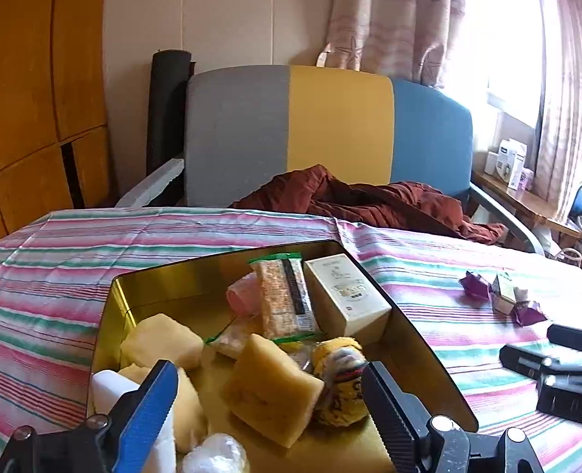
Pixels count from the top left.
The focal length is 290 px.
The distance between the camera and the point at (356, 413) comes out to 17.2 centimetres.
The point at (356, 413) and the point at (444, 179) sit about 105.3 centimetres from each other.
The range from the camera to the point at (462, 236) is 57.1 centimetres.
Seen from the camera, the point at (90, 456) lies at a depth of 4.3 centimetres.
The point at (444, 179) lies at roughly 99.4 centimetres from the camera.
The image puts the point at (279, 416) at a depth of 16.6 centimetres.
